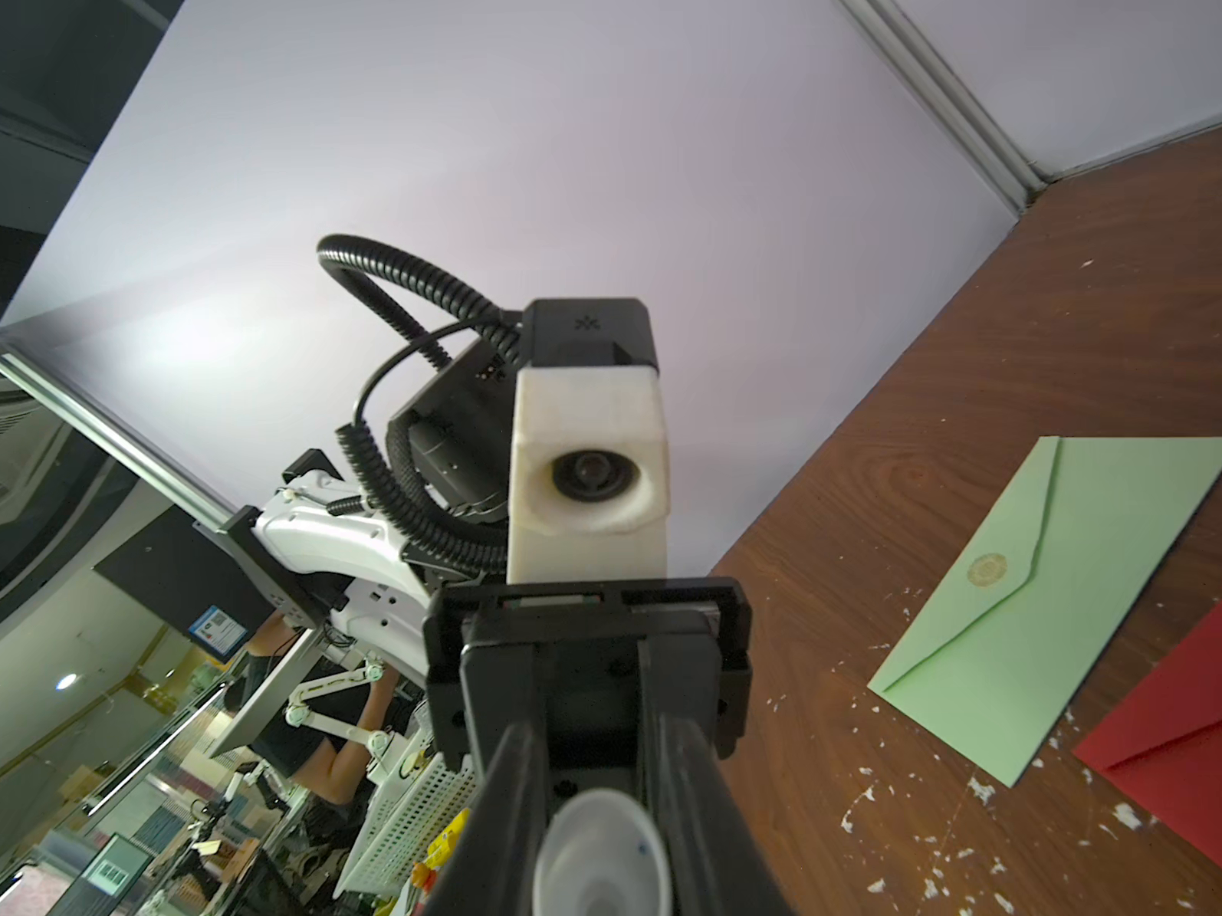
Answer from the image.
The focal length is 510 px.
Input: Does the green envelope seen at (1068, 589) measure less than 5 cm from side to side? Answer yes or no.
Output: no
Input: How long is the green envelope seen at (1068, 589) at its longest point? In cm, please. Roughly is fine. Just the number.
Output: 25
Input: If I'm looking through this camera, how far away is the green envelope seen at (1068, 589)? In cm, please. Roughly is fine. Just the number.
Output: 34
